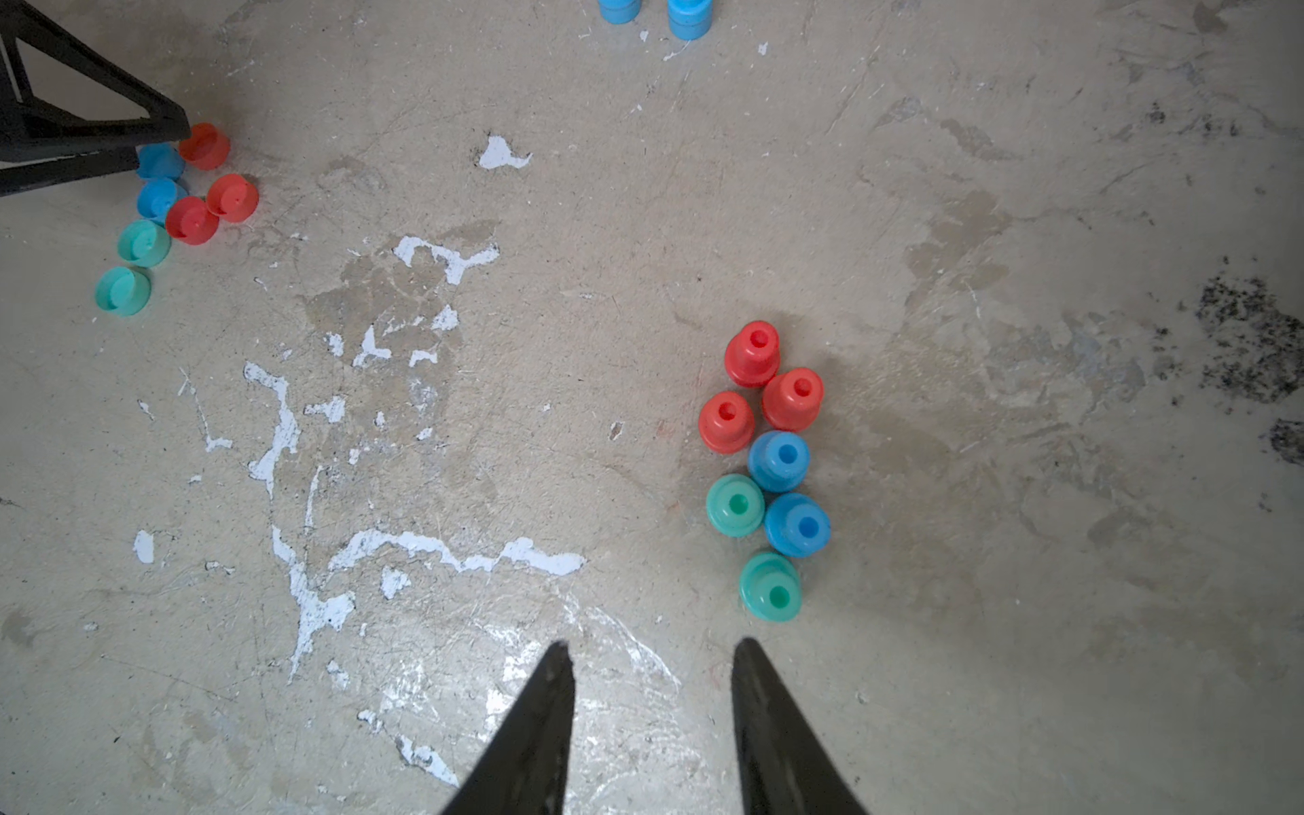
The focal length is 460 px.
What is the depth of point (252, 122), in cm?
29.1
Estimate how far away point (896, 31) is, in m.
0.262
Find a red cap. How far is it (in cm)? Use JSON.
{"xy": [727, 422], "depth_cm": 18.9}
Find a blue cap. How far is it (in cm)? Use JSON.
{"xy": [799, 533], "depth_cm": 17.9}
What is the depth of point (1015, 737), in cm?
18.9
